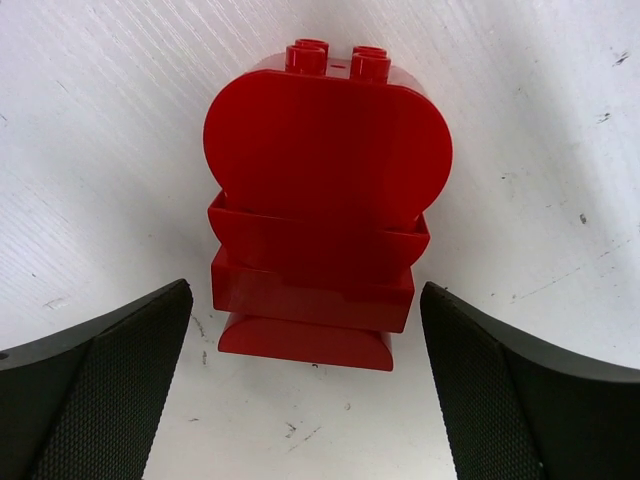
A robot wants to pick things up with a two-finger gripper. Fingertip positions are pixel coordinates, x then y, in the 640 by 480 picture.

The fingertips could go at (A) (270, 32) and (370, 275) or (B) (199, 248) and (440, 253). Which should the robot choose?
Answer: B

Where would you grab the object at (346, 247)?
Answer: [[197, 193], [446, 220]]

